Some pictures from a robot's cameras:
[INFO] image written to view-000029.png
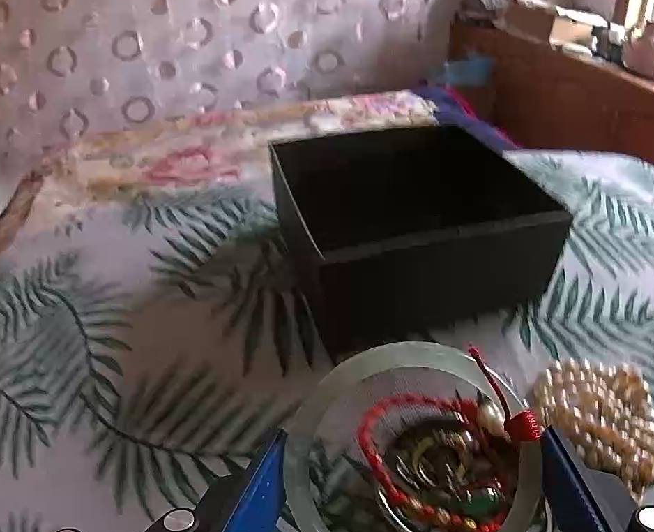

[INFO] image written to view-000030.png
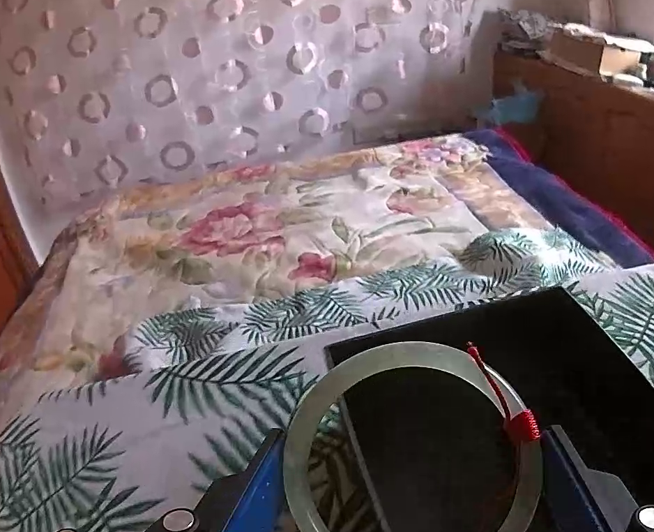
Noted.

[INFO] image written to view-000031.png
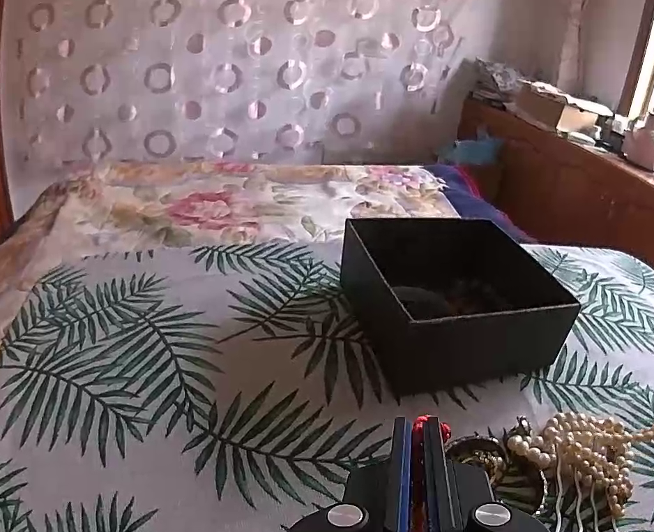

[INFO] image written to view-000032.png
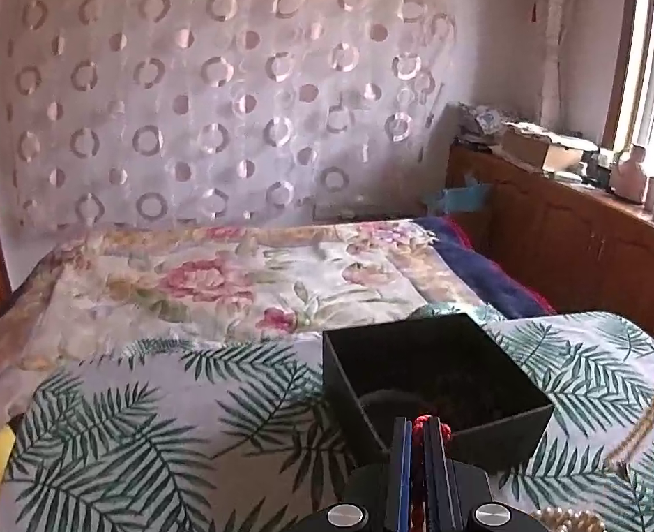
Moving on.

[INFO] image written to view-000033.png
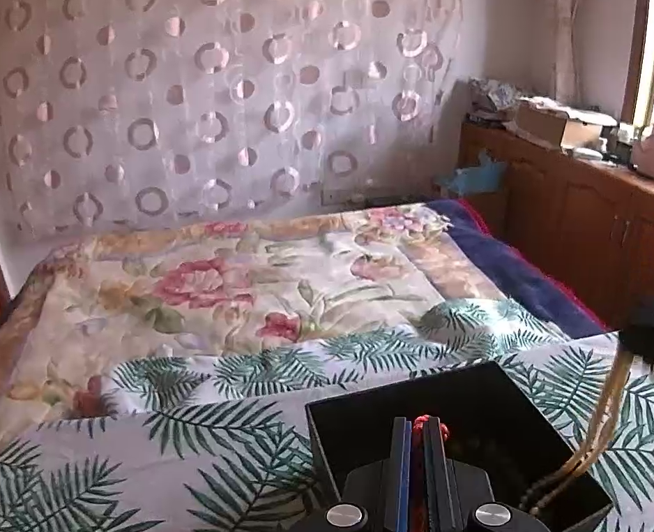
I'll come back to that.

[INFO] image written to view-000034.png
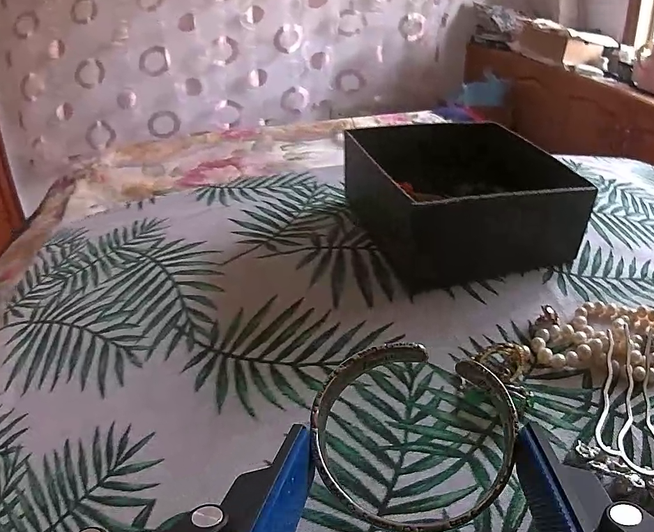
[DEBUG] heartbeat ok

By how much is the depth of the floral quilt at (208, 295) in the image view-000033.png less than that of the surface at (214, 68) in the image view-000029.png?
32.5 inches.
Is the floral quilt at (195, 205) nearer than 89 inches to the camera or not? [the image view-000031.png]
Yes.
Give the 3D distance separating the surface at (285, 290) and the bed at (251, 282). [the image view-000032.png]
Roughly 4.2 inches.
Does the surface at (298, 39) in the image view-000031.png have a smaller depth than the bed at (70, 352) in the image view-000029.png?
No.
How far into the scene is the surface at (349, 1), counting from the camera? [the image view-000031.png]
Roughly 70.7 inches.
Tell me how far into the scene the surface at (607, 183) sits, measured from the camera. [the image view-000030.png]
Roughly 54.0 inches.
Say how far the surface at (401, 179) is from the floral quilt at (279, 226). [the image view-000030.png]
Roughly 14.7 inches.
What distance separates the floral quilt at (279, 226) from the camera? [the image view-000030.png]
Roughly 39.9 inches.
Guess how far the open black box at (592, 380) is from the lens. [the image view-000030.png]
Roughly 6.8 inches.
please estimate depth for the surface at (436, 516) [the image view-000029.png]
Roughly 4.8 inches.
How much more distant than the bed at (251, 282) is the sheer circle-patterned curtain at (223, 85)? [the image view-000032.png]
Roughly 28.4 inches.
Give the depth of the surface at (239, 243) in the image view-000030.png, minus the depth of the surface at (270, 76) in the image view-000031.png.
-37.7 inches.
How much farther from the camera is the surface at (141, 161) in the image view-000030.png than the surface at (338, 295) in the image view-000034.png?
63.4 inches.
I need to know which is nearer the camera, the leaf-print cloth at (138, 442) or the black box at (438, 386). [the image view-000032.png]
The leaf-print cloth.
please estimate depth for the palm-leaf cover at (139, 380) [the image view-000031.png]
Roughly 9.5 inches.
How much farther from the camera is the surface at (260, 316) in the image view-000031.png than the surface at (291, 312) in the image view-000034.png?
2.9 inches.
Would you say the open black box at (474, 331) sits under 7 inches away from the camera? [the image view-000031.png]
No.
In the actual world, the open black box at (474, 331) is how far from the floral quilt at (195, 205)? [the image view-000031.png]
Roughly 41.5 inches.
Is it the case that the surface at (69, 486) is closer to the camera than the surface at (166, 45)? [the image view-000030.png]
Yes.
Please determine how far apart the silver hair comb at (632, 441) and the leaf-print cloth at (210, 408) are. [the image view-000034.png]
Roughly 7.5 inches.
